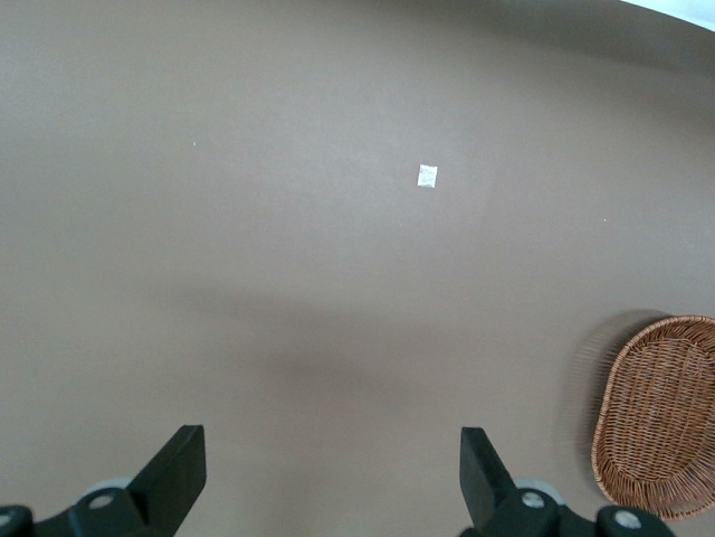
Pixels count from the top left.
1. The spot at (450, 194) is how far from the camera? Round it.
I'd say 23 inches.
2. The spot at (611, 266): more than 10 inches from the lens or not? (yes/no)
Yes
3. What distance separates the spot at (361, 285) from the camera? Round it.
Depth: 24 inches.
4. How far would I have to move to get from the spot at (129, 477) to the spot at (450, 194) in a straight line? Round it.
Straight line: 25 inches.
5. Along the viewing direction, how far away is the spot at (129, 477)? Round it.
Its depth is about 25 inches.
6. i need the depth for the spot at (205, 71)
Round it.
Close to 22 inches.
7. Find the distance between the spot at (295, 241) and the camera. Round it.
It's about 23 inches away.
